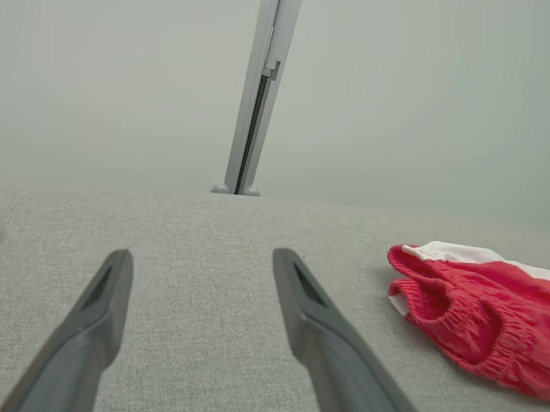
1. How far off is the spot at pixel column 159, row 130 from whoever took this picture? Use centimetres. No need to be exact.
69 cm.
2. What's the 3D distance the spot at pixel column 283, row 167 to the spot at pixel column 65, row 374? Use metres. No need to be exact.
0.77 m.
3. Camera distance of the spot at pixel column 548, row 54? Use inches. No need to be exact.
34 in.
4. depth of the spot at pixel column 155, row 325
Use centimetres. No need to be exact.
22 cm.
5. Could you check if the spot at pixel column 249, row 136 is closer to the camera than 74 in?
Yes.
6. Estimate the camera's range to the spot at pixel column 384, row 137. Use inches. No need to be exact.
33 in.
